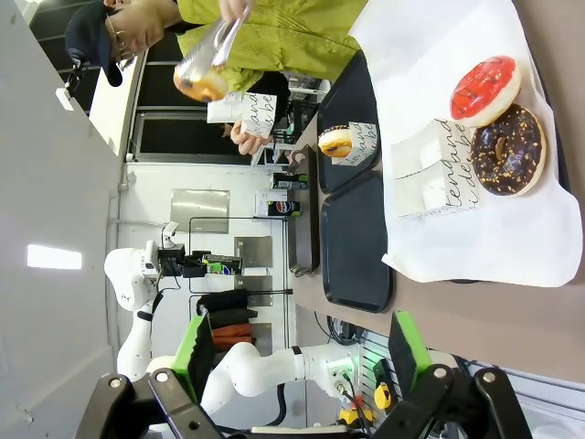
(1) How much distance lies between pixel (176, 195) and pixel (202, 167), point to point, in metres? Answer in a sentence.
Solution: Taking depth into account, pixel (176, 195) and pixel (202, 167) are 0.578 m apart.
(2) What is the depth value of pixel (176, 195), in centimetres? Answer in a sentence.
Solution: The camera sees pixel (176, 195) at a depth of 480.7 cm.
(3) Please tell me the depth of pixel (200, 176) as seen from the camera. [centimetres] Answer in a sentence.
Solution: The range from the camera to pixel (200, 176) is 491.3 cm.
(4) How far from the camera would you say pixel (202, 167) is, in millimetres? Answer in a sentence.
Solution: The estimated depth of pixel (202, 167) from the camera is 4932 mm.
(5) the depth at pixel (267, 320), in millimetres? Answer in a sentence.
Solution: Pixel (267, 320) lies at roughly 4763 mm from the camera.
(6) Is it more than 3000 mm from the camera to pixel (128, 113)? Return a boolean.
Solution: True
